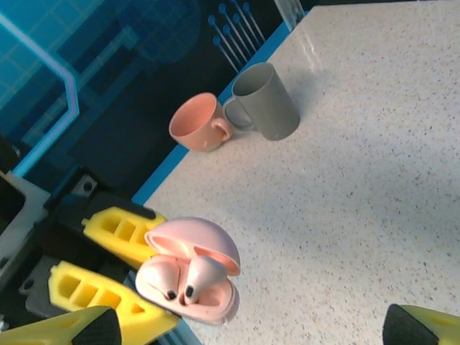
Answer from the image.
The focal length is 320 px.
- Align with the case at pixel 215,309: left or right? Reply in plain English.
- Easy: left.
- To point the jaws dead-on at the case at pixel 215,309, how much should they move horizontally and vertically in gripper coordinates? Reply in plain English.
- Go 0.6 in to the left and 1.2 in down.
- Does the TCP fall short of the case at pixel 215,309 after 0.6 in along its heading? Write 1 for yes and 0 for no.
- 1
